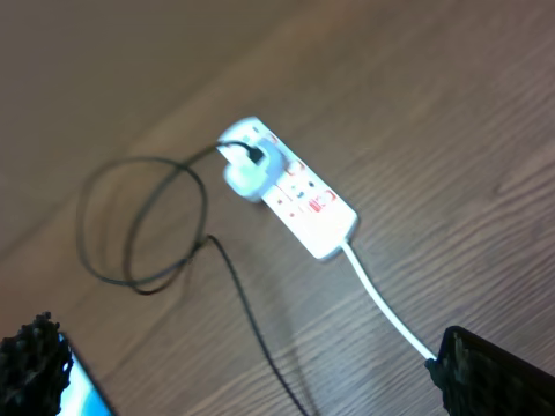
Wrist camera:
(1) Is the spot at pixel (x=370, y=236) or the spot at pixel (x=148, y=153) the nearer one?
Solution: the spot at pixel (x=370, y=236)
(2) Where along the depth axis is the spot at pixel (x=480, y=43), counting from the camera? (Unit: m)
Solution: 0.441 m
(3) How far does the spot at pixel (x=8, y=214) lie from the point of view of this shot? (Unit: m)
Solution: 0.544 m
